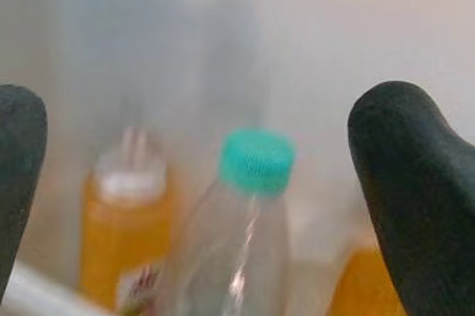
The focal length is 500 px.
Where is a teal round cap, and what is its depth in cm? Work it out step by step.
Position in the image: (258, 158)
Endpoints: (223, 152), (290, 171)
Size in pixels = √((290 − 223)² + (171 − 152)²) = 70 px
Actual size ≈ 2.7 cm
Distance = focal length × actual size / size in pixels = 500 × 2.7 / 70 = 19.3 cm
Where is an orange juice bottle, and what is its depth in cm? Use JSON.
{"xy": [127, 207], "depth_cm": 23.1}
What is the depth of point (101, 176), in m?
0.239
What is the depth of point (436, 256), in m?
0.071
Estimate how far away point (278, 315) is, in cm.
21.5
